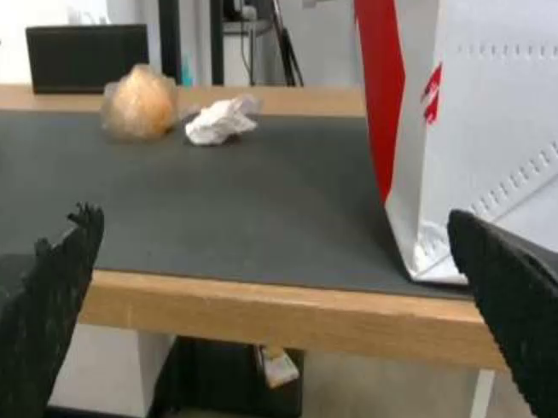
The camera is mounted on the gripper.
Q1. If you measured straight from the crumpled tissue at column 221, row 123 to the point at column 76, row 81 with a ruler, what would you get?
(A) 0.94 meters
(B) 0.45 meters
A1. B

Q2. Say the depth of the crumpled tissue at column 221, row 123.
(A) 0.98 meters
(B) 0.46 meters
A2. B

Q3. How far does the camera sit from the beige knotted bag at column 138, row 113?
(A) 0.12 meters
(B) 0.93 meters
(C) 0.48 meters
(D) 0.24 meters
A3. C

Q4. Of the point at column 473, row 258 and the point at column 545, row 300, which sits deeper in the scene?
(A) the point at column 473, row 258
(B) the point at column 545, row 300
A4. A

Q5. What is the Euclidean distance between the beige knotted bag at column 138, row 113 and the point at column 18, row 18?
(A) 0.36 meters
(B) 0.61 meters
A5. B

